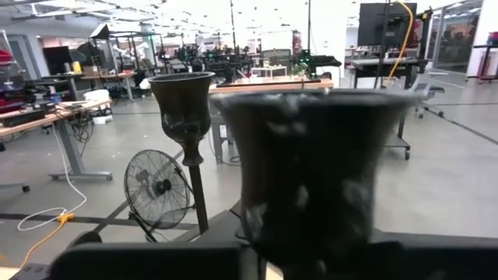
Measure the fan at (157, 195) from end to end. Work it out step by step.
Actual span ≈ 50.1 cm
Endpoints: (131, 161), (178, 222)
Apparent span = sqrt((178 - 131)^2 + (222 - 161)^2) = 77 px
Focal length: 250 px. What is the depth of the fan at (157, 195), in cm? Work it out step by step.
Depth = focal length * actual span / apparent span = 250 * 50.1 / 77 = 162.7 cm
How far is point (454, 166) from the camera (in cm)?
242.8
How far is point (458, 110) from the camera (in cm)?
415.3
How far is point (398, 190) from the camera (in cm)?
210.1
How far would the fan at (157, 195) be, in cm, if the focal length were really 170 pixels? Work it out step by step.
Depth = focal length * actual span / apparent span = 170 * 50.1 / 77 = 110.6 cm
